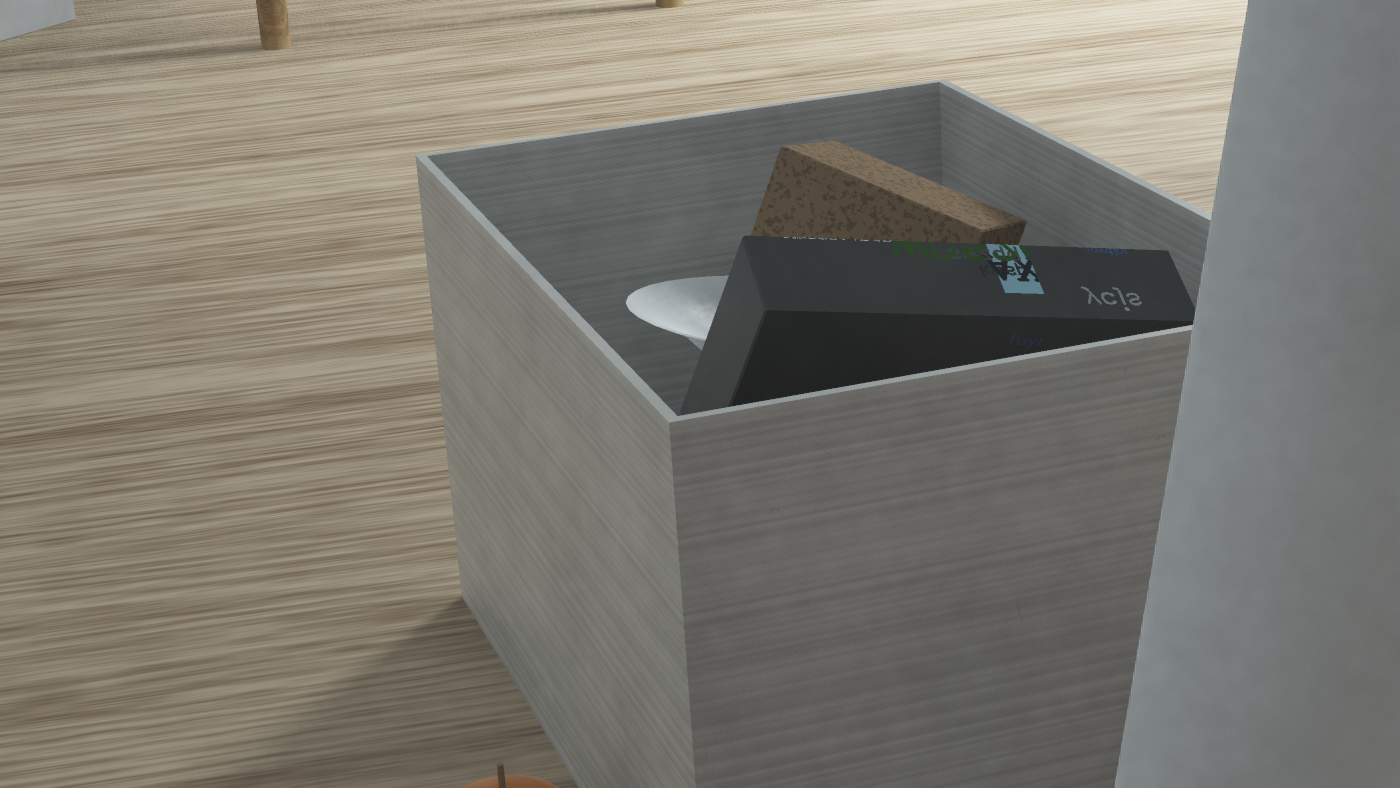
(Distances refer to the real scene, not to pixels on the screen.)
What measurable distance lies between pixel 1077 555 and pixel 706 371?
0.161 metres

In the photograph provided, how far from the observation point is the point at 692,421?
0.847 m

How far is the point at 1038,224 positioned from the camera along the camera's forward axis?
1169 millimetres

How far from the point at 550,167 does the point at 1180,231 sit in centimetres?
31.0

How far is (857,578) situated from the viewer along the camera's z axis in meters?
0.885

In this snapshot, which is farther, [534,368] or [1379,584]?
[534,368]

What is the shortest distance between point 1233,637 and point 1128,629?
0.328 m

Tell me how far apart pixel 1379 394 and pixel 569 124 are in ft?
5.206

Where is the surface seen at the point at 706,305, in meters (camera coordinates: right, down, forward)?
(0.003, -0.039, 1.151)

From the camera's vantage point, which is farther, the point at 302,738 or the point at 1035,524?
the point at 302,738

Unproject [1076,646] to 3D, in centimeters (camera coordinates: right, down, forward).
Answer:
(13.3, 8.9, 92.2)

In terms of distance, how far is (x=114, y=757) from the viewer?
1.127 m

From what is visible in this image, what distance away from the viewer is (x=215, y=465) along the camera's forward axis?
1448 millimetres

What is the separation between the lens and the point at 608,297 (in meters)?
1.232

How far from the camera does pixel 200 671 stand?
1.202 m

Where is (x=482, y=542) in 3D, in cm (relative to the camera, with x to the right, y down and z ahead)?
(-9.9, 6.7, 118.7)

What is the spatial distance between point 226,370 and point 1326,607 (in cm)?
110.0

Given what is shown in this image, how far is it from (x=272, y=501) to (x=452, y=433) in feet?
0.707

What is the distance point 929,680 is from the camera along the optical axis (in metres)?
0.907

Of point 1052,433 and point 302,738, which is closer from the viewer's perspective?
point 1052,433

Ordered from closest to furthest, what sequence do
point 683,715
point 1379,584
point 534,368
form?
point 1379,584, point 683,715, point 534,368

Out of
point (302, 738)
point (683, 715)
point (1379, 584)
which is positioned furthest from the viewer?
point (302, 738)

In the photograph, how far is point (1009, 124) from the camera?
1.181 m
